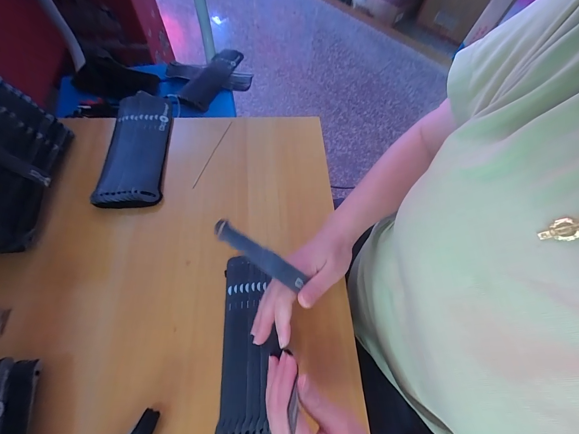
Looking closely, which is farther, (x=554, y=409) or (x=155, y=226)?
(x=155, y=226)

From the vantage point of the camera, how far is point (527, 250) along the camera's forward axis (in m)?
0.168

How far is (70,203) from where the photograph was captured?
389mm

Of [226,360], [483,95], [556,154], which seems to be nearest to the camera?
[556,154]

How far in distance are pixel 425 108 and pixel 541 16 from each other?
1.674 meters

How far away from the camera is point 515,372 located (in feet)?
0.482

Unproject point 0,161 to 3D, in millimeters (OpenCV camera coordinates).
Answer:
(-379, -72, 340)

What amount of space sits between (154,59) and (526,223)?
4.987 feet

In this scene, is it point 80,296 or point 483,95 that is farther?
point 80,296

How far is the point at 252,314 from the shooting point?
0.319 m

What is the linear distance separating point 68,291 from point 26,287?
0.053 metres

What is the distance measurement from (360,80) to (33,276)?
1.881 meters

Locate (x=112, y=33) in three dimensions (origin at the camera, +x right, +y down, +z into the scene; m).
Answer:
(-0.746, -0.773, 1.094)

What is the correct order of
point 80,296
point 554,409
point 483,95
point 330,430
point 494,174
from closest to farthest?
point 554,409
point 494,174
point 330,430
point 483,95
point 80,296

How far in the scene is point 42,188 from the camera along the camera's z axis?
1.248ft

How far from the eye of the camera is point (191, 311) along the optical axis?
1.077 feet

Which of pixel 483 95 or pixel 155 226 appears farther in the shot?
pixel 155 226

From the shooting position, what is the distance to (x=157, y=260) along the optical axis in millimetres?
358

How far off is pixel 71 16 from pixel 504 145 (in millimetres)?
1555

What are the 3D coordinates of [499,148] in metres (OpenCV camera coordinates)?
(0.154, -0.051, 0.191)

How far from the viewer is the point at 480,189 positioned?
190 mm

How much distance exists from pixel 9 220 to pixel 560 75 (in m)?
0.565

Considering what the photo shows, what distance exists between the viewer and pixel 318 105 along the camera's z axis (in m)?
1.414
